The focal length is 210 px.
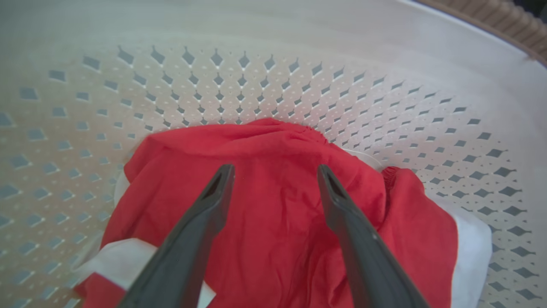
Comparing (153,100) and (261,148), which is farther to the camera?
(261,148)

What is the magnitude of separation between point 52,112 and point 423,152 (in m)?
0.227

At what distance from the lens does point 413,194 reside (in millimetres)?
147

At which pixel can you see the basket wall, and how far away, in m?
(256, 77), 0.106 m

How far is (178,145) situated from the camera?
0.140 meters

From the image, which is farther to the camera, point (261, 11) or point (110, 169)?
point (110, 169)

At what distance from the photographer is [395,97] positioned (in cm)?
12.2

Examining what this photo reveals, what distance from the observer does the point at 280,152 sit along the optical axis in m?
0.136

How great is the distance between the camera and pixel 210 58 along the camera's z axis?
90mm

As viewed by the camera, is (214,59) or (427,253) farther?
(427,253)

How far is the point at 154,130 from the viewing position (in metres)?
0.138

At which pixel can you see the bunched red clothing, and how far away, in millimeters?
(274, 222), 158 millimeters

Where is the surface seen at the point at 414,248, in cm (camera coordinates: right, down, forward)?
(9.0, 5.6, 13.3)

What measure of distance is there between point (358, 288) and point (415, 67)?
0.337 ft

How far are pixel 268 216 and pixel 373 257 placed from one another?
9.9 cm

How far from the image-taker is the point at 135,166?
139 millimetres

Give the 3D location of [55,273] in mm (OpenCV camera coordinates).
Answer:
(-116, 58, 99)

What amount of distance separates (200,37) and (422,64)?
101 millimetres

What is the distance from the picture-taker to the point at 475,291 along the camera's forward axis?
0.126 m
